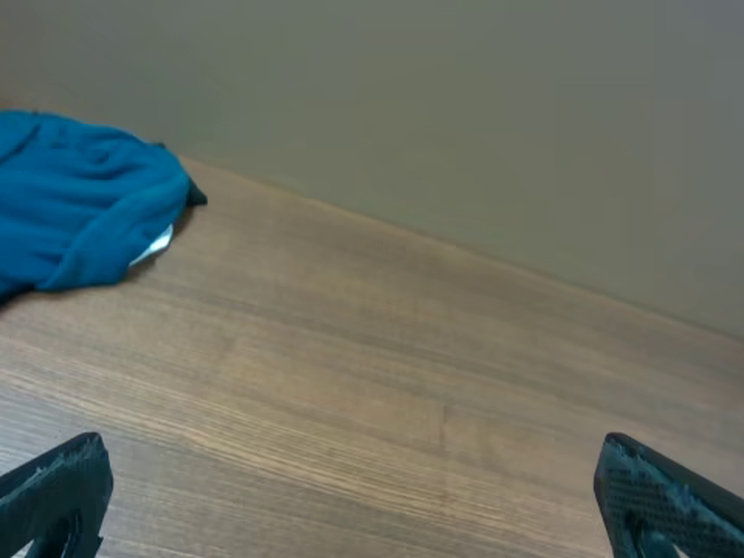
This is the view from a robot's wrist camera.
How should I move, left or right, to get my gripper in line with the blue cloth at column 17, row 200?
Left.
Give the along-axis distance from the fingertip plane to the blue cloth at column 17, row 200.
Approximately 283 mm.
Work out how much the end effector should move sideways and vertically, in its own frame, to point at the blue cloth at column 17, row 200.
251 mm left; 37 mm down.
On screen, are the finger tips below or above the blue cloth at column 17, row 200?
Below.
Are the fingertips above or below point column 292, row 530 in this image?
Above.
